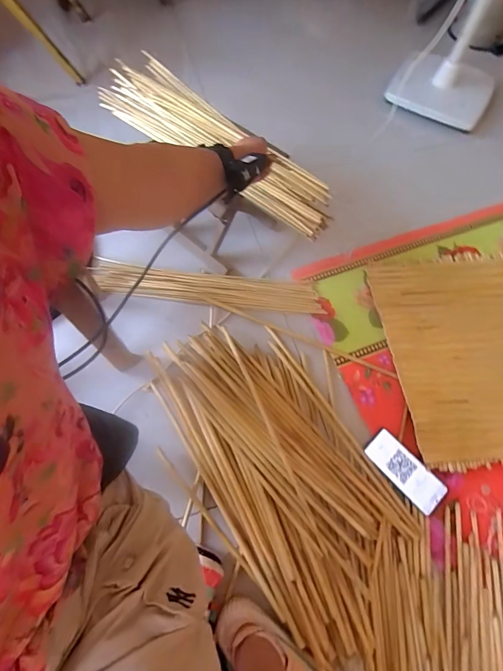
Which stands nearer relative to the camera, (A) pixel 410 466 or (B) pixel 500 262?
(A) pixel 410 466

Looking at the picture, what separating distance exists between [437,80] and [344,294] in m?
0.880

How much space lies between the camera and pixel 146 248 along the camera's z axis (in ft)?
2.908

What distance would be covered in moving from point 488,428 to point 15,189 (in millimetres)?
913

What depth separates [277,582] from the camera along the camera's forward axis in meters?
0.694

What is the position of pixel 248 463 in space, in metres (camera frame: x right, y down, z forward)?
(-0.004, 0.246, 0.766)

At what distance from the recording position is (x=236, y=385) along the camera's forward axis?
816 mm

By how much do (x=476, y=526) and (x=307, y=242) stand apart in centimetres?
73.1

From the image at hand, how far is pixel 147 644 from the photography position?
0.357m

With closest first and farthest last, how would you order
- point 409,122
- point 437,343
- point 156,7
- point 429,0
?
1. point 437,343
2. point 409,122
3. point 156,7
4. point 429,0

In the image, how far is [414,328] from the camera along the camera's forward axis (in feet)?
2.948

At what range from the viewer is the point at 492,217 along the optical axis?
1.054m

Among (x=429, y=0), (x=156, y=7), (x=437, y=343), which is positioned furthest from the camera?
(x=429, y=0)

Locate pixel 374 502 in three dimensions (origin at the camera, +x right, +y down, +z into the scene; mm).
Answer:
(242, 318, 763)

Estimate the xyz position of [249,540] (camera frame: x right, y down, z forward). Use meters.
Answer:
(-0.003, 0.371, 0.729)

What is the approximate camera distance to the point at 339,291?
0.939m

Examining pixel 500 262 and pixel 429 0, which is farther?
pixel 429 0

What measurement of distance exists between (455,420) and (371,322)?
0.272 meters

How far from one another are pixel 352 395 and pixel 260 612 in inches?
17.07

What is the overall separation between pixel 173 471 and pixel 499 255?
0.993 meters

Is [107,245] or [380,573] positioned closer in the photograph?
[380,573]

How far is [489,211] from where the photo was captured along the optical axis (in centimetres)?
106.5

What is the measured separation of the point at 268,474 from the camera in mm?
758
